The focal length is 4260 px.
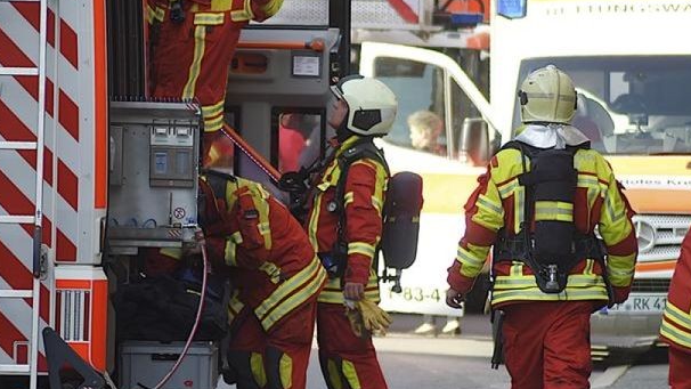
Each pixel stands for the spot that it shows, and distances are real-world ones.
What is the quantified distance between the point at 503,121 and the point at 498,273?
13.0 m

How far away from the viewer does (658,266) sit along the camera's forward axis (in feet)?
94.0

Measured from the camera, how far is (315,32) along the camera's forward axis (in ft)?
68.1

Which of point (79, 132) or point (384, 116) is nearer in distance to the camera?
point (79, 132)

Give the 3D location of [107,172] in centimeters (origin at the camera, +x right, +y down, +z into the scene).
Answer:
(-89, -8, 1598)

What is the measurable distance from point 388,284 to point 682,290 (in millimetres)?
16511

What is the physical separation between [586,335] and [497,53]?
44.1 ft

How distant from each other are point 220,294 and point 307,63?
2.45 m

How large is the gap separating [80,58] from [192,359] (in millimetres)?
1731

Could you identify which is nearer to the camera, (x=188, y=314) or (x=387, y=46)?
(x=188, y=314)

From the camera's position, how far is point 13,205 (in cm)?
1563

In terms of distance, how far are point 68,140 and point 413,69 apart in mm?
17152

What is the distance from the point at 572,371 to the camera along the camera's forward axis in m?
16.9

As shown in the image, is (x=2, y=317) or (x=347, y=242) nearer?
(x=2, y=317)

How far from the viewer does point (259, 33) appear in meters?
20.6

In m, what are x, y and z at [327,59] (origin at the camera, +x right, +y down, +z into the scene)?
(-0.09, -0.65, 20.71)

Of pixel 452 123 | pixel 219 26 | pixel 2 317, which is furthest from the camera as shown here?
pixel 452 123

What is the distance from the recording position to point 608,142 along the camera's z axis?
29548 millimetres

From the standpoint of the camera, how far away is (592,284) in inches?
672

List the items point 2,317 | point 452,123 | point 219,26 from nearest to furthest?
point 2,317 → point 219,26 → point 452,123

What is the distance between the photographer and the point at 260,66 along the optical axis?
20.8 m

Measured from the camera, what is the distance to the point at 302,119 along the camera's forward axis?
1050 inches

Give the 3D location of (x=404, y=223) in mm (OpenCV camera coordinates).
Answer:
(277, 135, 20093)
